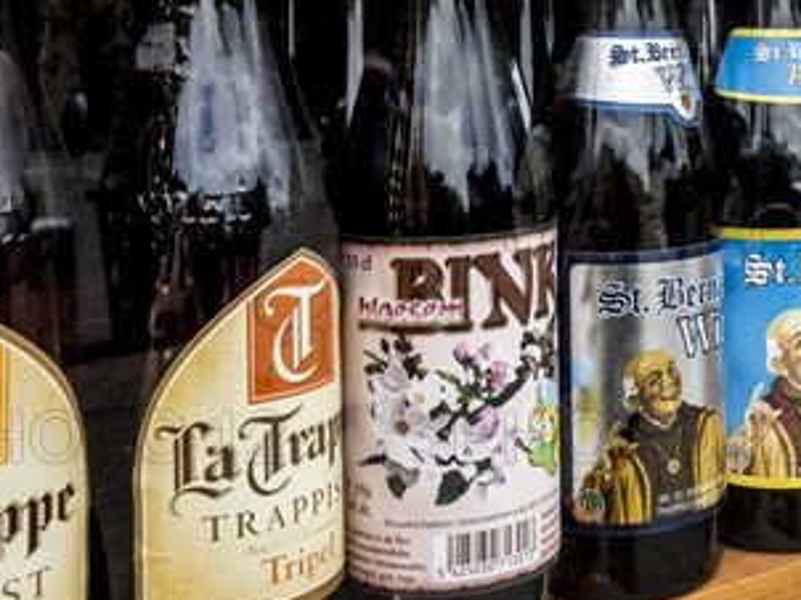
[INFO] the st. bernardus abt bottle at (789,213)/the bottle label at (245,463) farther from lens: the st. bernardus abt bottle
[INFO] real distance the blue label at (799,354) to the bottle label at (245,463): 18.9 cm
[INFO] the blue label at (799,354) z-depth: 65.4 cm
